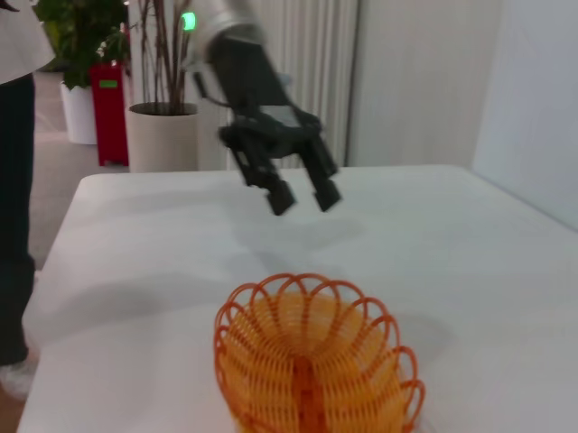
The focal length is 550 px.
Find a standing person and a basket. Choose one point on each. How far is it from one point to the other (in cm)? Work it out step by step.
Standing person: at (13, 180), depth ≈ 118.2 cm
Basket: at (315, 361), depth ≈ 39.6 cm
Gap in the image plane ≈ 64.2 cm
Depth gap = 118.2 - 39.6 = 78.6 cm
Distance = sqrt(gap in the image plane^2 + depth gap^2) = sqrt(64.2^2 + 78.6^2) = 101.5 cm
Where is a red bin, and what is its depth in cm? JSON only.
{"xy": [108, 114], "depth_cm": 280.5}
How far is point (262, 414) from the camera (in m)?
0.34
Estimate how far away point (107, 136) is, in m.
2.85
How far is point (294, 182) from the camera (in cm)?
79.1
